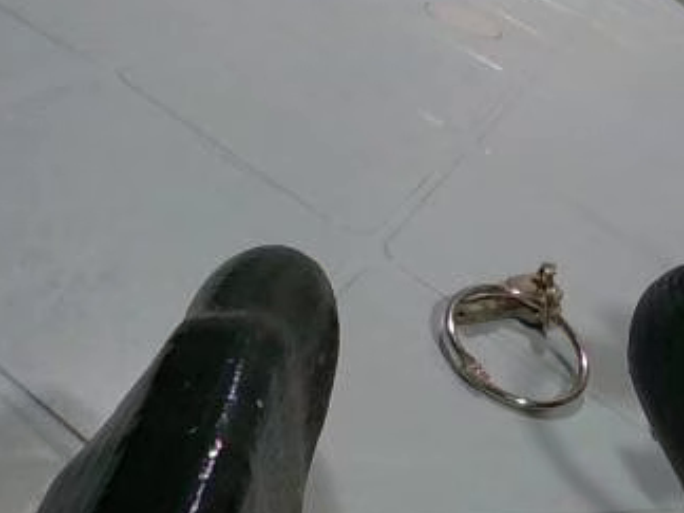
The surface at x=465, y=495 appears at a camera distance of 18 centimeters.
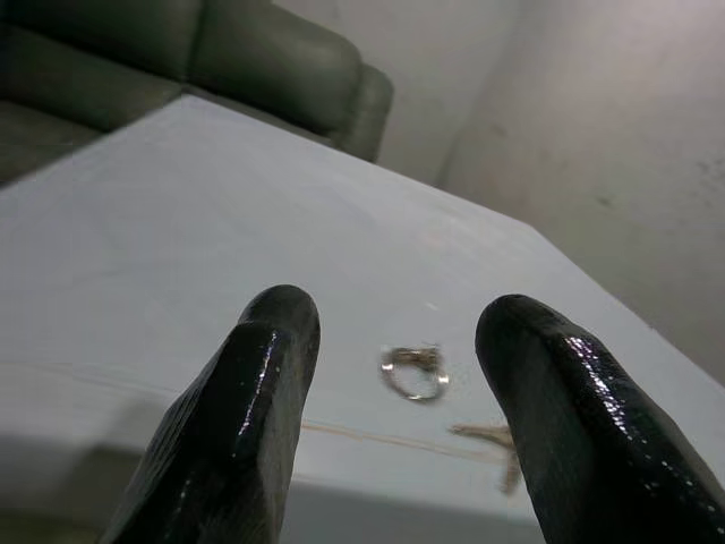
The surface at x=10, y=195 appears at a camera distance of 27 centimeters.
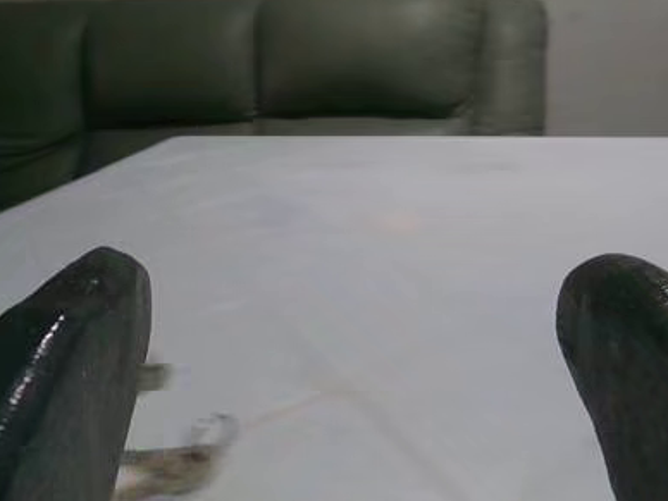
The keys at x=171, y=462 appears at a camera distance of 28 centimeters.
